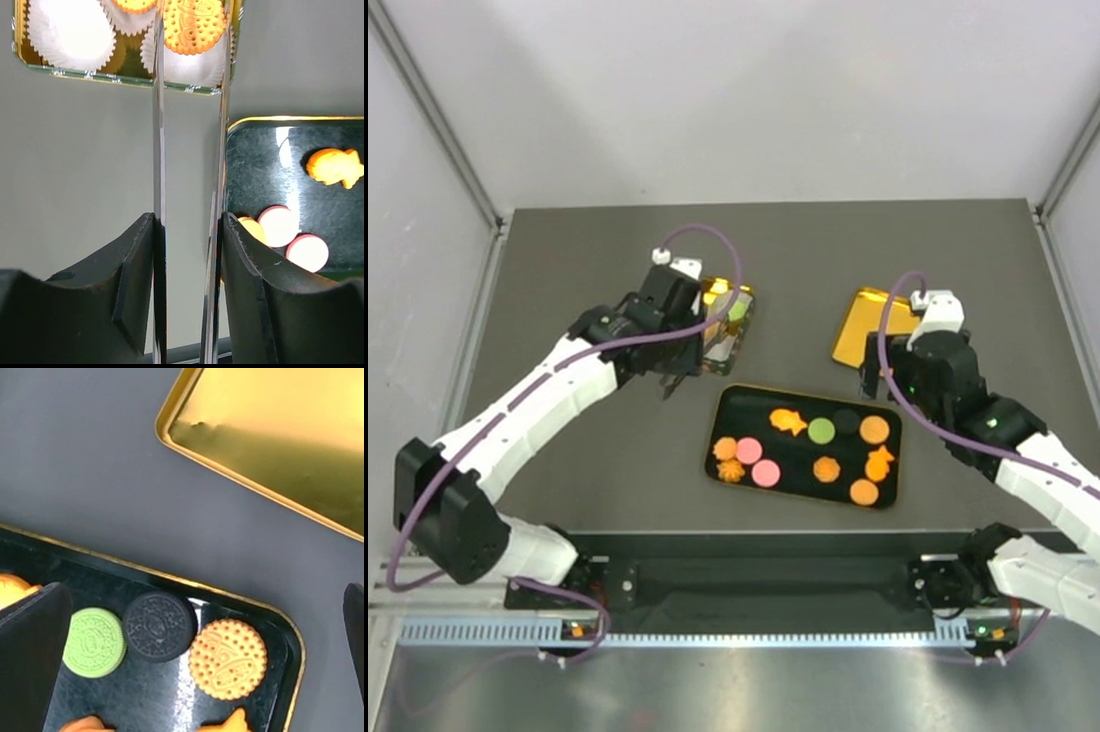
Along the camera's viewing axis, the round orange cookie at (228,658) is 28.2 cm out.
From the lens, the green disc at (94,641) is about 30.4 cm away.
distance from the dark disc at (158,623) to the green disc at (94,641) is roughly 4.6 cm
Of the gold square lid at (328,412) and pixel (33,664), the more remote from the camera is the gold square lid at (328,412).
As the crow flies, the gold square lid at (328,412) to pixel (33,664) is 25.4 cm.
The direct distance between pixel (203,425) and the round orange cookie at (228,658) works out to 15.7 cm.
The z-distance from the camera to the dark disc at (158,623) is 29.1 cm.
